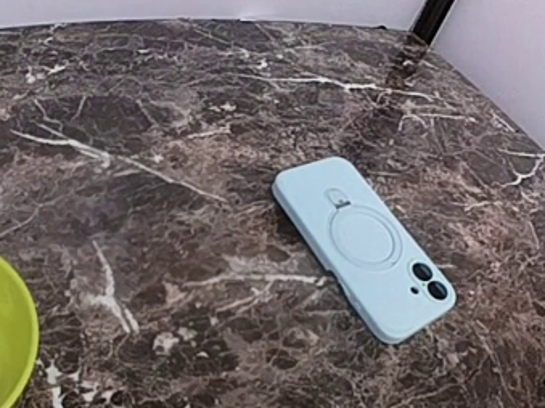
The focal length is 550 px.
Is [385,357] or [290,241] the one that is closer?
[385,357]

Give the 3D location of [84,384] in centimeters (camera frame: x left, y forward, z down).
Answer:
(9.7, 26.3, 9.3)

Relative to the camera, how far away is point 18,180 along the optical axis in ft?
1.141

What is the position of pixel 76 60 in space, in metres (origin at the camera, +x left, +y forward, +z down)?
(0.178, 0.476, -0.135)

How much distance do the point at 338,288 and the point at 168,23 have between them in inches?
14.46

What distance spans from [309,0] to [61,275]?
1.842 ft

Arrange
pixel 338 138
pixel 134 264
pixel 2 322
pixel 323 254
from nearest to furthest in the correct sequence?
pixel 2 322 → pixel 134 264 → pixel 323 254 → pixel 338 138

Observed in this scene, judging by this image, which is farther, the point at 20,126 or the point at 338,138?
the point at 338,138

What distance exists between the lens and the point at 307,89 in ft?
1.875

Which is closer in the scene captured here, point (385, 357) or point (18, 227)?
point (18, 227)

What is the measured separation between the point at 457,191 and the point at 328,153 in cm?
14.1

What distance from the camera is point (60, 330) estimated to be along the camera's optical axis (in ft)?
0.925

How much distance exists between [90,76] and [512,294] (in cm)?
41.4

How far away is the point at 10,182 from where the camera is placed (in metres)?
0.345

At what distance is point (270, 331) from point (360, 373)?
6.3cm

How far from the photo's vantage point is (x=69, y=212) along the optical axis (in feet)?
1.128

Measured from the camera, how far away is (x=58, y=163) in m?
0.374

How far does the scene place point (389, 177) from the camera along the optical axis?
50.2 centimetres

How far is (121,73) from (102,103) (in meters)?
0.055

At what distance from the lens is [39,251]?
1.028ft

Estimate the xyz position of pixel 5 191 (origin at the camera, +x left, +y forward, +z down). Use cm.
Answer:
(17.6, 33.7, -1.1)

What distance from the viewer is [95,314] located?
297 millimetres

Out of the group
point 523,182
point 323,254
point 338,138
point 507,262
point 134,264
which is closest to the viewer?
point 134,264
